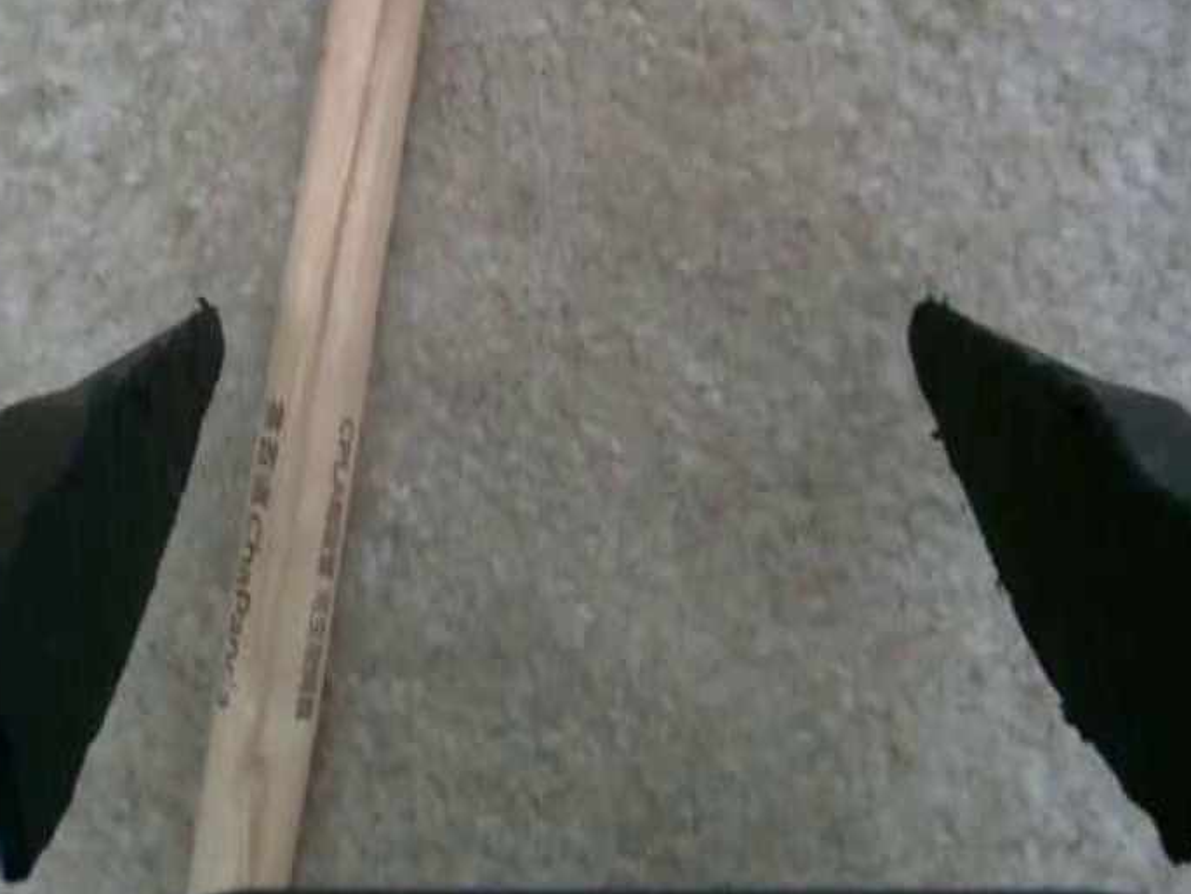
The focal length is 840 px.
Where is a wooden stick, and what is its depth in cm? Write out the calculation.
Pixel: (266, 715)
Endpoints: (282, 298), (374, 312)
Size in the image = sqrt((374 - 282)**2 + (312 - 298)**2) = 93 px
Actual size ~ 1.5 cm
Distance from the camera = focal length * actual size / size in the image = 840 * 1.5 / 93 = 13.5 cm
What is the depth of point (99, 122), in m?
0.15
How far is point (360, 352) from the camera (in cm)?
13.6
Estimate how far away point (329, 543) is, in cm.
13.4
